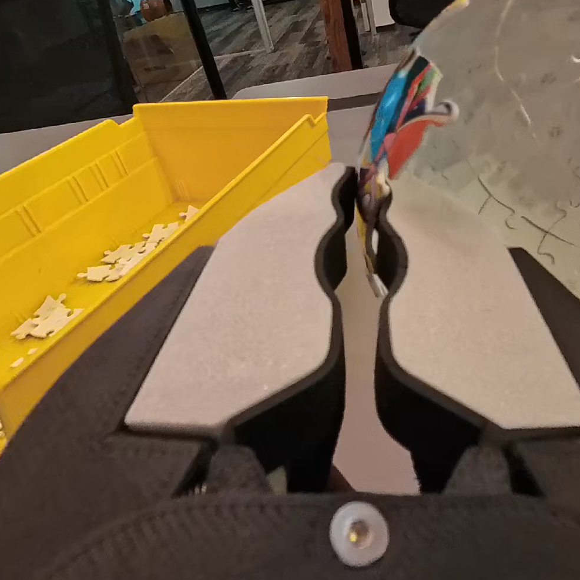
I want to know how far the spot at pixel (94, 44) is from the spot at pixel (330, 545).
[a] 124 cm [b] 26 cm [c] 73 cm [d] 43 cm
Answer:
a
nearer the camera? the spot at pixel (193, 121) or the spot at pixel (94, 44)
[a] the spot at pixel (94, 44) [b] the spot at pixel (193, 121)
Answer:
b
how far apart the spot at pixel (66, 120) and the spot at pixel (193, 121)
[a] 39 cm [b] 58 cm [c] 26 cm [d] 88 cm
Answer:
d
Where along the depth axis is the spot at pixel (242, 336), counting from the camera?
[a] 2 cm [b] 15 cm [c] 4 cm [d] 8 cm
Answer:
d
What depth does the camera see the spot at pixel (271, 337) at?
[a] 12 cm [b] 8 cm
Answer:
b
Find the distance between the spot at pixel (20, 314) and the camera.
[a] 22 cm [b] 40 cm [c] 12 cm [d] 7 cm
Answer:
b
